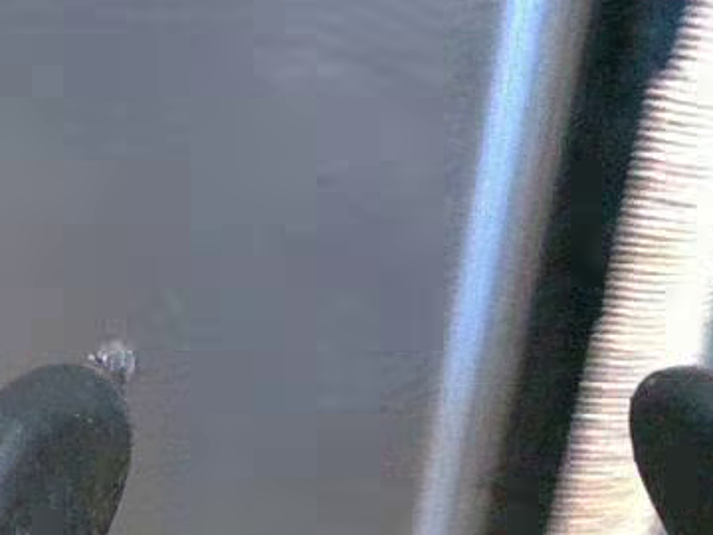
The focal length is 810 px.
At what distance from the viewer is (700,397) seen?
0.287 feet

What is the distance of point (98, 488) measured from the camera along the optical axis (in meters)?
0.08

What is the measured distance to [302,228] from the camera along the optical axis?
0.15 m

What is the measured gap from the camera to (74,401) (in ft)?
0.26

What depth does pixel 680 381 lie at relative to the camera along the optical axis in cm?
9.2
